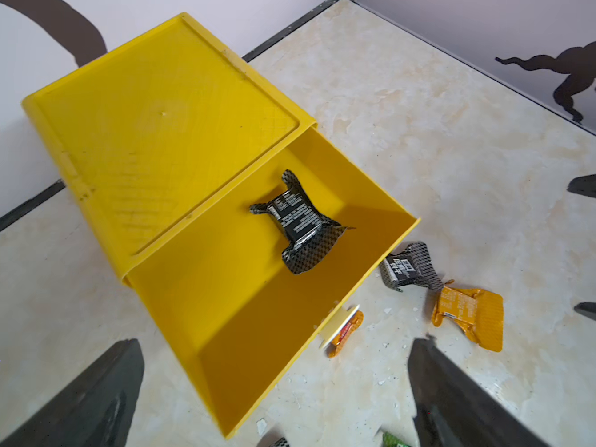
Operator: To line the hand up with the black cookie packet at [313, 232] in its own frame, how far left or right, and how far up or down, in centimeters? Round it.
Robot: To line the gripper up with the black cookie packet at [313, 232] in its own frame, it should move 4 centimetres to the right and 6 centimetres down.
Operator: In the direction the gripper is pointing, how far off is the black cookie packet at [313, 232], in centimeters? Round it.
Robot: Something like 16 centimetres.
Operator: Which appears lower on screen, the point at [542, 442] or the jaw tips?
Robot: In the image, the point at [542, 442] appears lower than the jaw tips.
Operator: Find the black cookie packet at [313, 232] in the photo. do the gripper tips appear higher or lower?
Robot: The gripper tips are lower in the photo.
